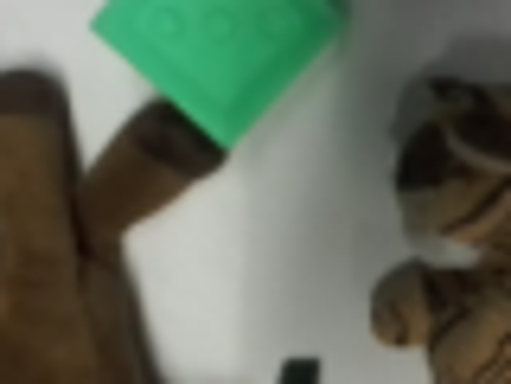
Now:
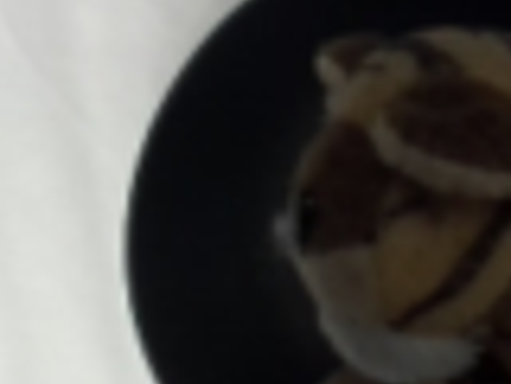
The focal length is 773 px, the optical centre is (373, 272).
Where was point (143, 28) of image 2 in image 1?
out of view
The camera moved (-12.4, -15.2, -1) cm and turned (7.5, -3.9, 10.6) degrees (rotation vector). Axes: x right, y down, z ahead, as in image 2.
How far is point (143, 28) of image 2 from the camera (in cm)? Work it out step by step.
Same point in image 1: out of view, so can't triangulate
Depth ≈ 24.8 cm
